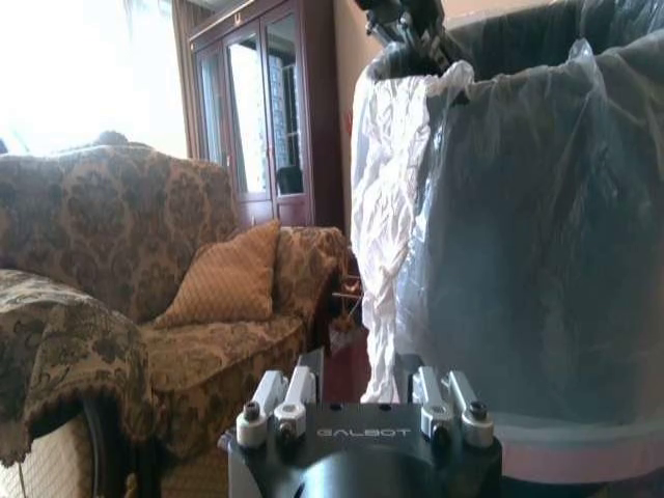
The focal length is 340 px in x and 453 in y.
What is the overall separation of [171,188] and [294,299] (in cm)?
70.7

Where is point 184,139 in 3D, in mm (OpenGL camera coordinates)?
(-1614, 944, -3612)

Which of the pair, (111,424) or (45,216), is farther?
(45,216)

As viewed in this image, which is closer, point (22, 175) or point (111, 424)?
point (111, 424)

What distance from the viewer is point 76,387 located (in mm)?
647

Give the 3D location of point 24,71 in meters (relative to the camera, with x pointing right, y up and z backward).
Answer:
(-2.459, 1.106, -2.668)

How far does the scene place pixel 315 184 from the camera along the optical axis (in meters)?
2.758

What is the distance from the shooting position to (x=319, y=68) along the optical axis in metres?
2.742

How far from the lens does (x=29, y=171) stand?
1.142m

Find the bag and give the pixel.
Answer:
(383, 258)

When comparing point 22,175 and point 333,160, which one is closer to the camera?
point 22,175

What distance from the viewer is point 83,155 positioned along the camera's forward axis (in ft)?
4.132

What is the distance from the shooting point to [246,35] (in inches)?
116.28

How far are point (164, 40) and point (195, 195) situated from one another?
247.7 centimetres

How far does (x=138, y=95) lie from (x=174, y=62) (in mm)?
479

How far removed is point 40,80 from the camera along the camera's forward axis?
273.8 centimetres

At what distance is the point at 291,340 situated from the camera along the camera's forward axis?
1.221 metres

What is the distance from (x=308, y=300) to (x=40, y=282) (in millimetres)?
824
